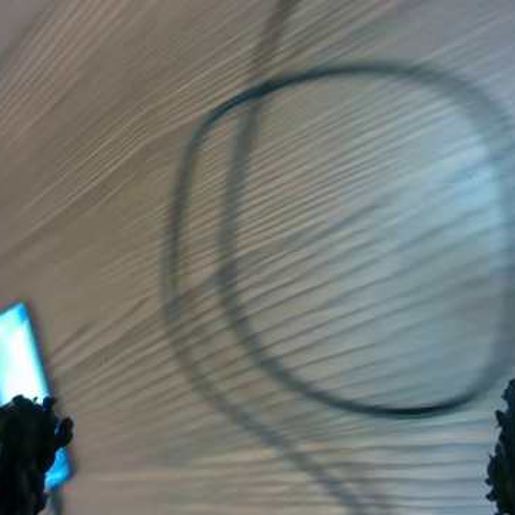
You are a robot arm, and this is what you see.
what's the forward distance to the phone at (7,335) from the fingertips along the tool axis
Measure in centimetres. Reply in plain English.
Still 27.8 centimeters.

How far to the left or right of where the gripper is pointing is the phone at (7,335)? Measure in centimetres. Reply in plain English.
Approximately 24.9 centimeters left.

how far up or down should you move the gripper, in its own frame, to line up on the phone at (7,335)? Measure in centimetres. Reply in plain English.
It's 16.9 centimeters down.

